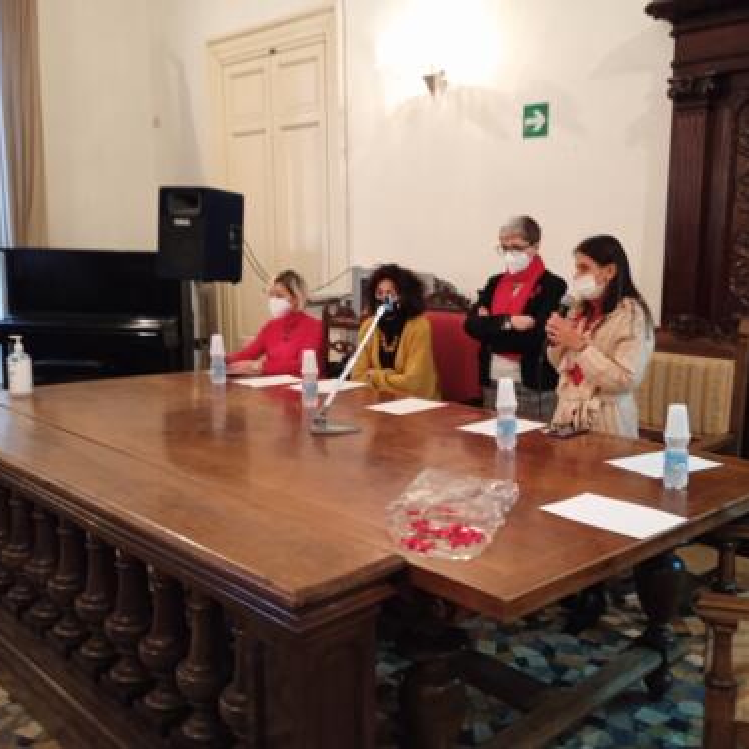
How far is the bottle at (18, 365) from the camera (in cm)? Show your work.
Edges: (17, 334), (21, 395)
Physical size ≈ 26.8 cm
Size in the image = √((21 - 17)² + (395 - 334)²) = 61 px
Focal length ≈ 810 px
Depth = focal length × physical size / size in the image = 810 × 26.8 / 61 = 355.9 cm
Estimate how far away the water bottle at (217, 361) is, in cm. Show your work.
Edges: (217, 332), (217, 384)
Physical size ≈ 25.7 cm
Size in the image = 384 - 332 = 52 px
Depth = focal length × physical size / size in the image = 810 × 25.7 / 52 = 400.3 cm
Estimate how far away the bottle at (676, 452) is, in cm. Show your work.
Edges: (679, 403), (676, 491)
Physical size ≈ 24.3 cm
Size in the image = √((679 - 676)² + (491 - 403)²) = 88 px
Depth = focal length × physical size / size in the image = 810 × 24.3 / 88 = 223.7 cm
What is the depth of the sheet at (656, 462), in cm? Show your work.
Edges: (608, 462), (721, 466)
Physical size ≈ 35.2 cm
Size in the image = √((721 - 608)² + (466 - 462)²) = 113 px
Depth = focal length × physical size / size in the image = 810 × 35.2 / 113 = 252.3 cm
